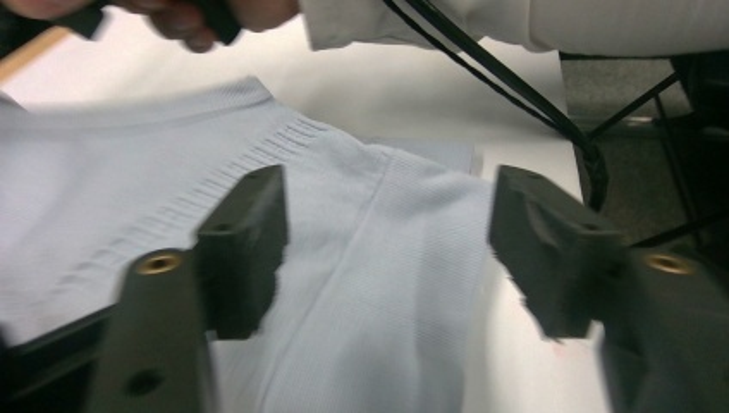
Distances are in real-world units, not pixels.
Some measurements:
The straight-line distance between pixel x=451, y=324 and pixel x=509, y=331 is 2.4 cm.
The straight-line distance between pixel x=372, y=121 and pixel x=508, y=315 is 14.9 cm.
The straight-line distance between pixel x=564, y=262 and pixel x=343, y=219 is 13.5 cm.
